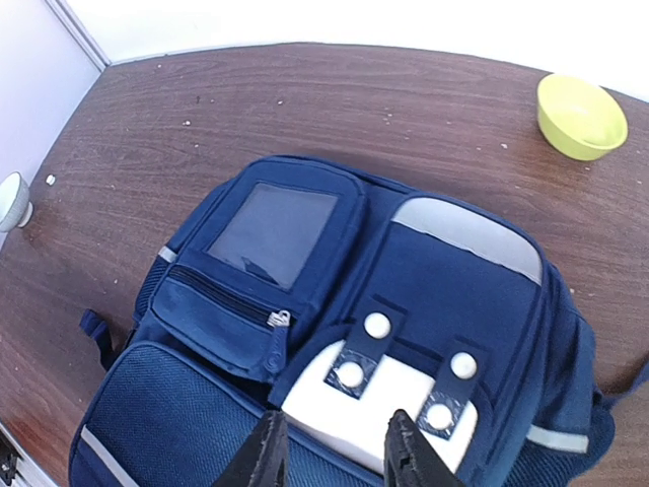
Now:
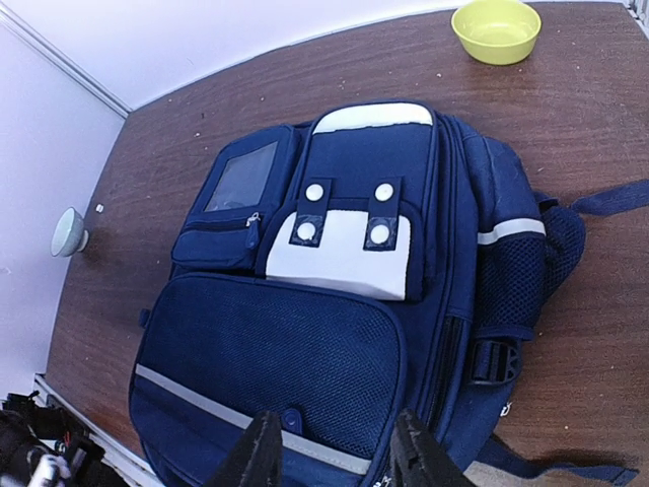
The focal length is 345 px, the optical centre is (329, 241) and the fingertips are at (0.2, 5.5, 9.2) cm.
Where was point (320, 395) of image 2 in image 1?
out of view
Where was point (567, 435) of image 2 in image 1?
out of view
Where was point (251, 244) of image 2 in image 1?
[274, 366]
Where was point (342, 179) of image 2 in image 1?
[415, 314]
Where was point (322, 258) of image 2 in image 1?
[360, 417]
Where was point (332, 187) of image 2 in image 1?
[400, 325]
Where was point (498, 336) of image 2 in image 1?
out of view
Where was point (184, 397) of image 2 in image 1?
out of view
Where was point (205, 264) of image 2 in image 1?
[198, 349]
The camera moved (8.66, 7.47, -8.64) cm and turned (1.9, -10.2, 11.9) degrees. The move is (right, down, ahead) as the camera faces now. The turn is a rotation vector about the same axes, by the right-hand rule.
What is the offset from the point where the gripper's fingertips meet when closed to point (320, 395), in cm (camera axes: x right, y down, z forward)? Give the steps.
In image 1: out of view, so can't triangulate
Depth ≈ 19.8 cm
Right of the camera ≈ -0.5 cm
Down from the camera ≈ 9.5 cm
From the fingertips = (right, down, depth) - fingertips = (-0.5, 9.5, 19.8) - (0.2, 5.5, 9.2) = (-0.7, 4.0, 10.6) cm
Would the fingertips close on that exact spot? no
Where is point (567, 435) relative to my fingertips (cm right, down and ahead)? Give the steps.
In image 1: out of view, so can't triangulate
Depth ≈ 20.3 cm
Right of the camera ≈ 19.5 cm
Down from the camera ≈ 15.9 cm
From the fingertips = (right, down, depth) - fingertips = (19.5, 15.9, 20.3) - (0.2, 5.5, 9.2) = (19.3, 10.4, 11.1) cm
Would the fingertips close on that exact spot? no
